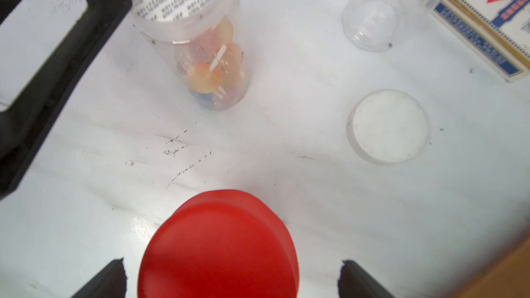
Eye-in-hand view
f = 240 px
Splitting the image down the middle and listing items per half, on which half's list, left or right, does the white lid not appear?
left

Starting from the centre of the picture, which direction leads away from the white lid, right or left?
left

If a horizontal line sweeps up the photo from its bottom edge, which would it touch first, the red cap located at (218, 285) or the white lid?
the red cap

If the card box located at (501, 4) were shoved to the left across the picture, would it head toward the middle or the edge?
the middle

